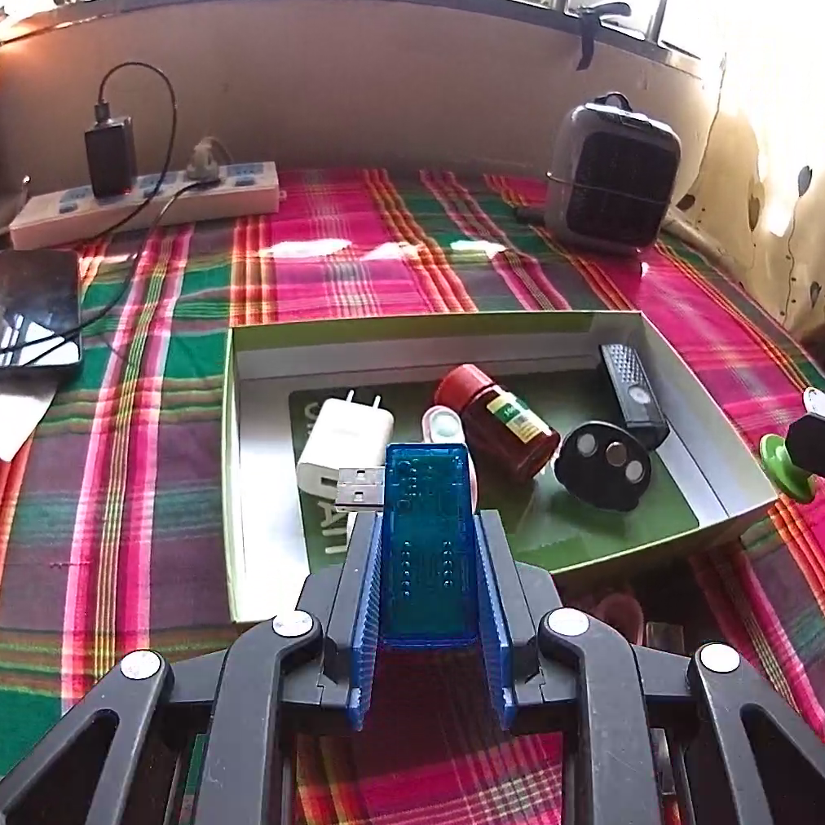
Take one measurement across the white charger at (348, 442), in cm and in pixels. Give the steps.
Real span ≈ 4.4 cm
Edge pixels: (327, 498), (363, 404)
Span in pixels = √((363 − 327)² + (498 − 404)²) = 101 px
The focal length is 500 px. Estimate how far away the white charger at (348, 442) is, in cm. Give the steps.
Depth = focal length × real span / span in pixels = 500 × 4.4 / 101 = 21.8 cm
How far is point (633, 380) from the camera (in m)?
0.259
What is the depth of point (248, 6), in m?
0.386
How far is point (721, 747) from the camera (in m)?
0.045
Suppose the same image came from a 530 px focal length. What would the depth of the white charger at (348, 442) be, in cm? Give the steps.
Depth = focal length × real span / span in pixels = 530 × 4.4 / 101 = 23.1 cm
